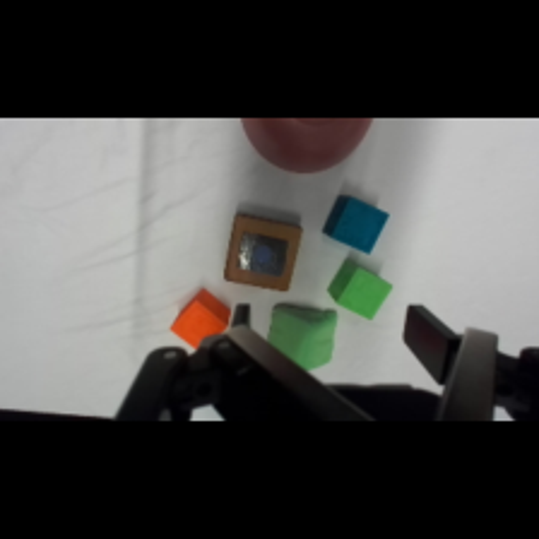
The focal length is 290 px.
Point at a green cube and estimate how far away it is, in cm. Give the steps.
Location: (354, 289)
Endpoints: (348, 309), (369, 272)
Size in the image = sqrt((369 - 348)**2 + (309 - 272)**2) = 43 px
Real size ~ 5.7 cm
Depth = focal length * real size / size in the image = 290 * 5.7 / 43 = 38.4 cm
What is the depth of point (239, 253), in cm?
37.5
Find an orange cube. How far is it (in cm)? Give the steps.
Location: (205, 316)
Endpoints: (188, 340), (217, 302)
Size in the image = sqrt((217 - 188)**2 + (340 - 302)**2) = 48 px
Real size ~ 6.3 cm
Depth = focal length * real size / size in the image = 290 * 6.3 / 48 = 38.1 cm
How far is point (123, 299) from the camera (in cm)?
41.9
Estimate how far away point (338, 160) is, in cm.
37.2
